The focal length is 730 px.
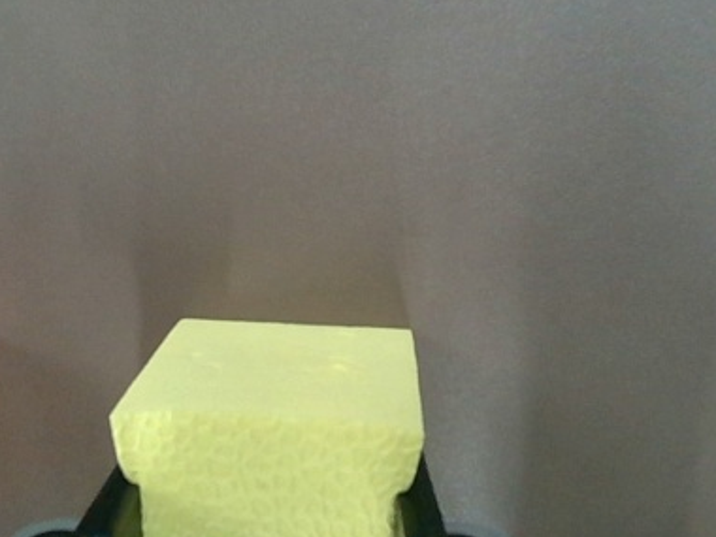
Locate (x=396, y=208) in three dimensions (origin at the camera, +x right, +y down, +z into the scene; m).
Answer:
(0.010, -0.015, 0.186)

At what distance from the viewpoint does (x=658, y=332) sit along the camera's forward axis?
190mm

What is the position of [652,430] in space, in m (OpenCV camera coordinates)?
(0.076, 0.042, 0.195)

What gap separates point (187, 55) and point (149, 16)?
0.014 meters

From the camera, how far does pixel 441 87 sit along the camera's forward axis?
0.180 metres

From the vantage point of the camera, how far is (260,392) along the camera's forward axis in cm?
14.3

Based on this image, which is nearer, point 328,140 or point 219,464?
point 219,464

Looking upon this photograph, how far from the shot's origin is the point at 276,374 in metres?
0.154

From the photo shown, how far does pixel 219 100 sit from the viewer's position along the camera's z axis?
7.15 inches

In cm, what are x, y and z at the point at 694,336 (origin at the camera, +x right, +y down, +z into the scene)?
(8.5, 1.7, 19.0)

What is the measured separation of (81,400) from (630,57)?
6.60 inches

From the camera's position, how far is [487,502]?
7.89 inches

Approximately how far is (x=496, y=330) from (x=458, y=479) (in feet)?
0.138

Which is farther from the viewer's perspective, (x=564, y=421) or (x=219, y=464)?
(x=564, y=421)

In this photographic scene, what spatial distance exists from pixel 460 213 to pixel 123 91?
0.091 metres

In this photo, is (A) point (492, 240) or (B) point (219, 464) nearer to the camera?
(B) point (219, 464)

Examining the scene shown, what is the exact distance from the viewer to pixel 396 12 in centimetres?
17.6

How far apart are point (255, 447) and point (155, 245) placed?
0.247ft

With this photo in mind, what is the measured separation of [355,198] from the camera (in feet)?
0.609

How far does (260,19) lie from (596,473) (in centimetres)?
14.6

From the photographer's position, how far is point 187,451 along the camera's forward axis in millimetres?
135
